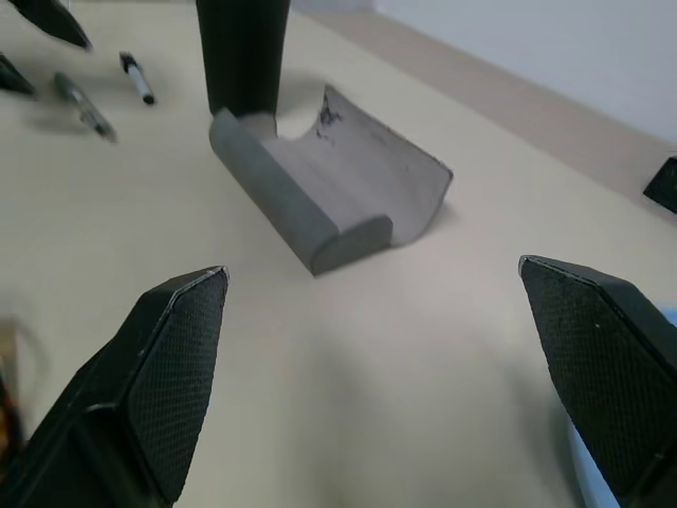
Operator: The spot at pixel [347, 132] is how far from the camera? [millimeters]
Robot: Approximately 340 millimeters
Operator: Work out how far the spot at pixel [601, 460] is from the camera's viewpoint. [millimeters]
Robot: Approximately 72 millimeters
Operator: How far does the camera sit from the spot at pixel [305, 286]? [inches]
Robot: Approximately 9 inches
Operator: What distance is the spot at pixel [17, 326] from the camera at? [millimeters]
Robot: Approximately 181 millimeters
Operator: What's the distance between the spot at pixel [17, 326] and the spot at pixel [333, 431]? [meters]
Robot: Approximately 0.15 meters
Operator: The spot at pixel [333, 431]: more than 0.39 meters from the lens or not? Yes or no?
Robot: No
